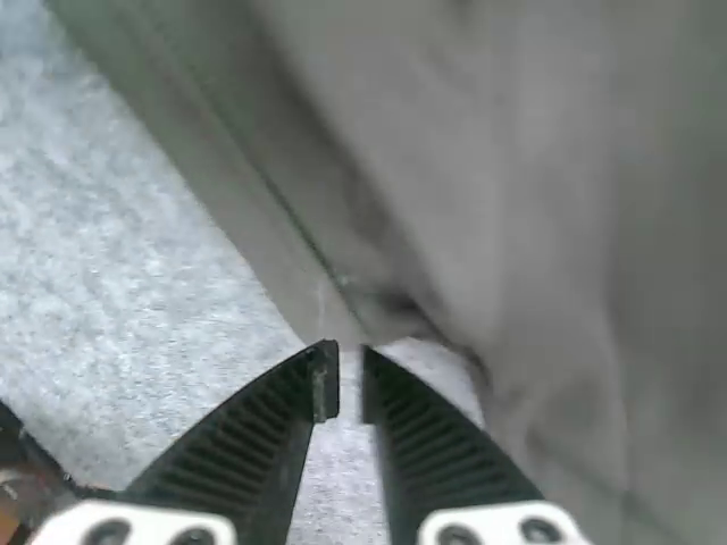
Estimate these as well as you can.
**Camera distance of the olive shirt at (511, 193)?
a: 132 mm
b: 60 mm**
a

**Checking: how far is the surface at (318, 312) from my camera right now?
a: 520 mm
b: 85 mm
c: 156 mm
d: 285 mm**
c

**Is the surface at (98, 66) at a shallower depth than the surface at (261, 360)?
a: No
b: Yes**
b

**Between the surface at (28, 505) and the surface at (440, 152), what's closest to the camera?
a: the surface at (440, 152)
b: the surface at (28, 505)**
a

